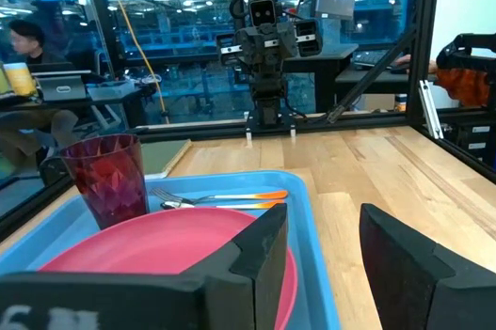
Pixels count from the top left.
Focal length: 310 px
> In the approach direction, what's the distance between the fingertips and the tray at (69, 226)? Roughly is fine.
Approximately 259 mm
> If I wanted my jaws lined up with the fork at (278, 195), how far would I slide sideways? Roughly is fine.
37 mm to the left
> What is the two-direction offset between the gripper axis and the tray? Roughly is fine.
318 mm to the left, 165 mm down
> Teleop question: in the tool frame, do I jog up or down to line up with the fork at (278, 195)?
Down
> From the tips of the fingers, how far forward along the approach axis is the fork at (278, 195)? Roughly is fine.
Approximately 327 mm
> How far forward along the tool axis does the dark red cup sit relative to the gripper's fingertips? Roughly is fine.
Approximately 248 mm
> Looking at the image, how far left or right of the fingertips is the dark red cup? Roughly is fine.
244 mm to the left
